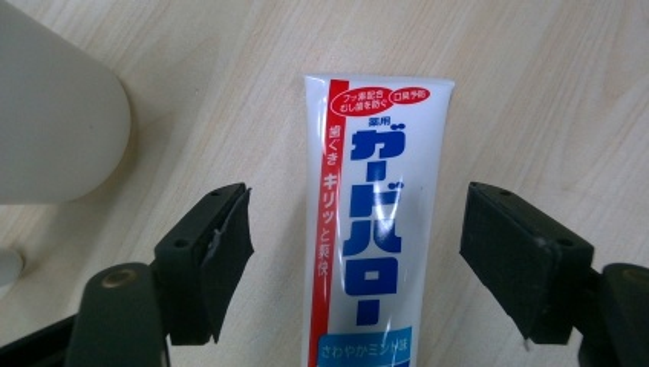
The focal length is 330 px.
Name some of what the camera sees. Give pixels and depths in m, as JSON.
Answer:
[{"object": "cream-white ceramic mug", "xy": [54, 115], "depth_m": 0.107}]

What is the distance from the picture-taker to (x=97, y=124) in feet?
0.416

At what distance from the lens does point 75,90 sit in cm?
11.5

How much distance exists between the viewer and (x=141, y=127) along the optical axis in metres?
0.151

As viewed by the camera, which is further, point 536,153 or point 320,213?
point 536,153

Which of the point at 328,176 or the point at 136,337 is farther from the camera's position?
the point at 328,176

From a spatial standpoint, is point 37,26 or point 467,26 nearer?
point 37,26

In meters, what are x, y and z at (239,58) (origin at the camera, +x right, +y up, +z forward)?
(-0.039, 0.057, 0.151)

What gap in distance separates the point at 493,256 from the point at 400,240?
0.035 metres

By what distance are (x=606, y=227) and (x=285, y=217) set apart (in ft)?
0.452

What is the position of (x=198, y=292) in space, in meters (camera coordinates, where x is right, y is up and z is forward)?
(-0.026, -0.022, 0.068)

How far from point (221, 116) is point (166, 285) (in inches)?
3.89

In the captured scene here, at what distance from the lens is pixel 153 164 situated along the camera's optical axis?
150mm

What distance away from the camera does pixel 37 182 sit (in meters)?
0.116

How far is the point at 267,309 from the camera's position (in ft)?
0.476

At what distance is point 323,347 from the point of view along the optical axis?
0.114 metres

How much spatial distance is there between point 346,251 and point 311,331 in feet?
0.101

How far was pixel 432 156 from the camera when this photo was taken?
12.9 centimetres
